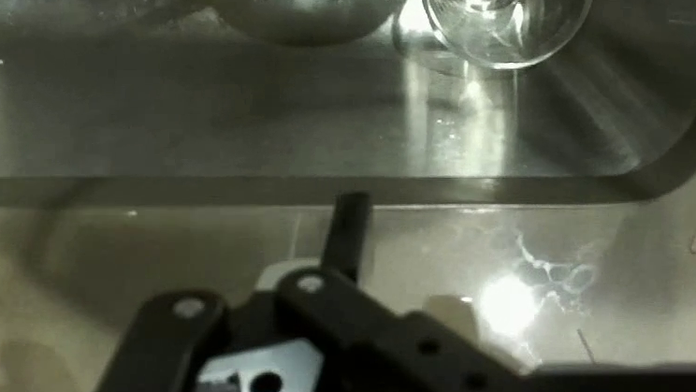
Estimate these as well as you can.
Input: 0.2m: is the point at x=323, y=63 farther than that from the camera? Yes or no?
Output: yes
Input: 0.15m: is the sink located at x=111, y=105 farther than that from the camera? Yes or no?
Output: yes
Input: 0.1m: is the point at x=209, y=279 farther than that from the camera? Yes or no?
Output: yes
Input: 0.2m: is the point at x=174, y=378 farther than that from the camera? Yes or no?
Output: no
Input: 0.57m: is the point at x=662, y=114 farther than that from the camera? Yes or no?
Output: no
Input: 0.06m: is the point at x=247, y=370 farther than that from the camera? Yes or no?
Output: yes
